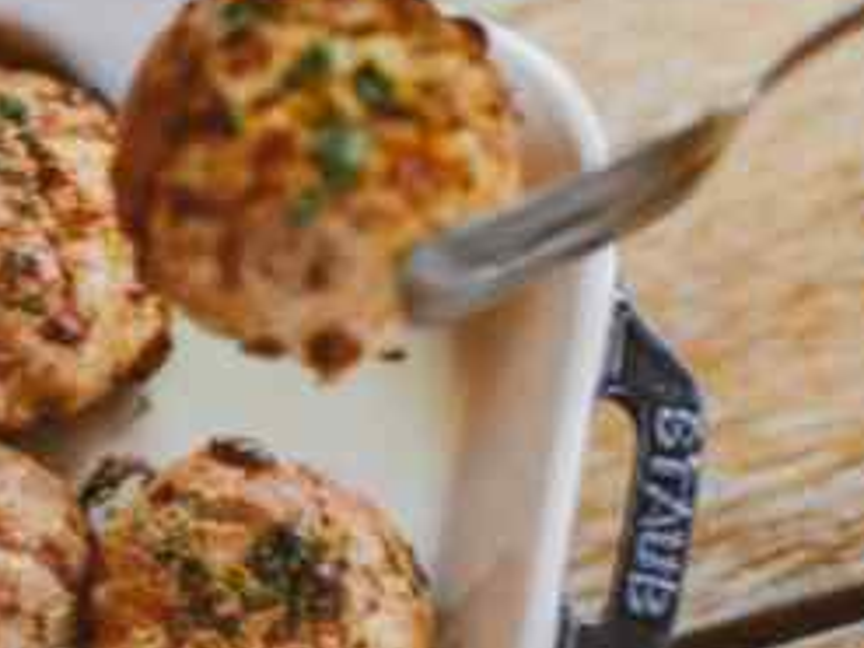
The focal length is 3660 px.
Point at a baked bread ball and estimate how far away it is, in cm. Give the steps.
Position in the image: (309, 155)
Edge pixels: (159, 288), (473, 22)
Span in pixels = √((473 - 159)² + (288 - 22)²) = 412 px
Real span ≈ 7.4 cm
Depth = focal length · real span / span in pixels = 3660 · 7.4 / 412 = 65.7 cm
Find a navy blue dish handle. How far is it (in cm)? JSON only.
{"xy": [645, 523], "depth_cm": 75.2}
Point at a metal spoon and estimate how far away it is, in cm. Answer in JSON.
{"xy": [680, 152], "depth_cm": 62.3}
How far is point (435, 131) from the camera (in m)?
0.65
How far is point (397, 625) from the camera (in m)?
0.77
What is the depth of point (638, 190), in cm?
62.1
